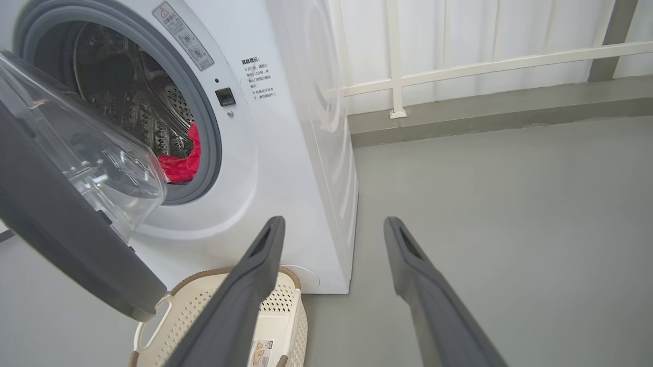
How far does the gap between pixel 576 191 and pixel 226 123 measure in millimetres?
837

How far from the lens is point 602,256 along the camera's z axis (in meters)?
0.471

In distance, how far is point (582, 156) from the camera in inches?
28.35

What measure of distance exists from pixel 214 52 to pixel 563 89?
4.242ft

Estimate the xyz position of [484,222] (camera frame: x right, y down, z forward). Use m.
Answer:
(0.397, 0.101, 0.615)

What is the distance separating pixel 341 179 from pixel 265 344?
0.361 m

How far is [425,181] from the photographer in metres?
0.801

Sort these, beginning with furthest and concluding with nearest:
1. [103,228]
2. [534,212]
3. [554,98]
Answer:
[554,98] > [534,212] > [103,228]

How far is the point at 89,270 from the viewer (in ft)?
0.576

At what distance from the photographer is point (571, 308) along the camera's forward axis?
41.4 centimetres

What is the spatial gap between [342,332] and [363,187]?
47.2cm

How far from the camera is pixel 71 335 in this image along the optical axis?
0.610 m

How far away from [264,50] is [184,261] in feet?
1.576

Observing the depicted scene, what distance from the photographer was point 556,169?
701 mm

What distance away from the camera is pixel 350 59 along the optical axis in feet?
3.357

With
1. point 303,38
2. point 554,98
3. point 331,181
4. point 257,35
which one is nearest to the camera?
point 257,35

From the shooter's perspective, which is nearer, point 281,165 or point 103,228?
point 103,228

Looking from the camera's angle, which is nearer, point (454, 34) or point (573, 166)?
point (573, 166)

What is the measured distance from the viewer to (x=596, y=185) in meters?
0.618

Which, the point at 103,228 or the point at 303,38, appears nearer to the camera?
the point at 103,228

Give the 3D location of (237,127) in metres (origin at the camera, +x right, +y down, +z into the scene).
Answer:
(-0.122, -0.076, 0.350)

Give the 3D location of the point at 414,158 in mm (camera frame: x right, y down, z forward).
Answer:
(331, -88, 927)

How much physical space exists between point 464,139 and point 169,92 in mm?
980
